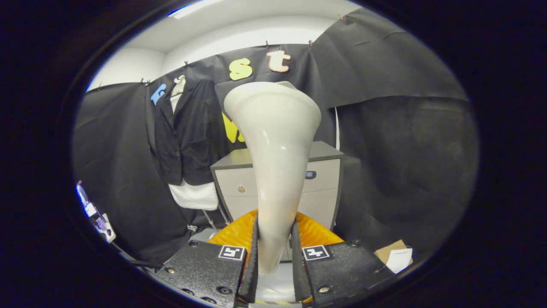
Checking the surface at (354,121) against the surface at (193,186), the farther from the camera turns out to be the surface at (354,121).
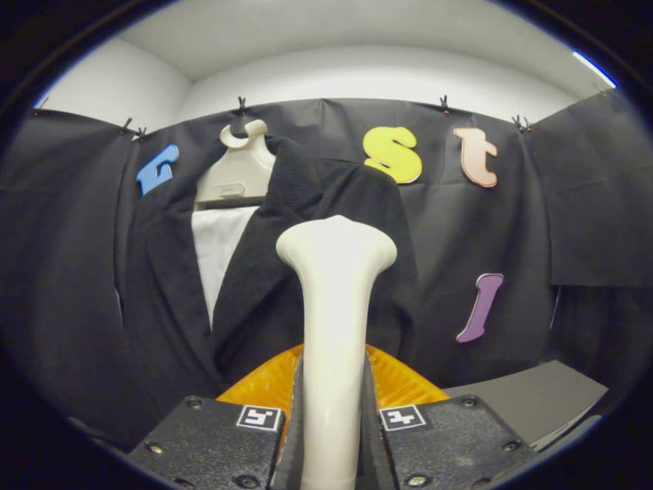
Checking the white shirt at pixel (219,250) against the cream plastic garment steamer at pixel (333,329), the farther from the camera turns out to be the white shirt.
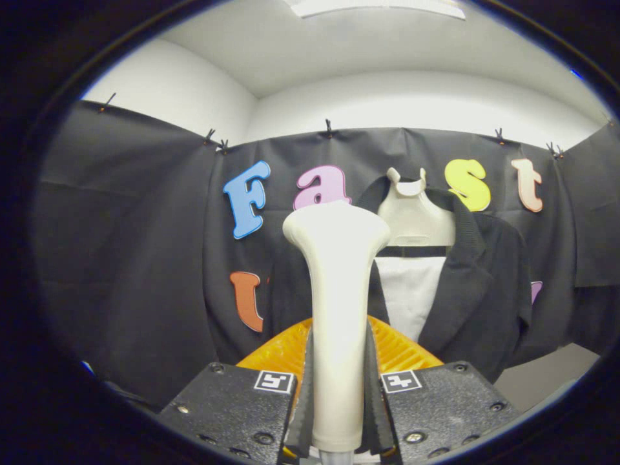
Checking the white panel at pixel (409,290) against the surface at (485,196), the farther from the camera turns out to be the surface at (485,196).
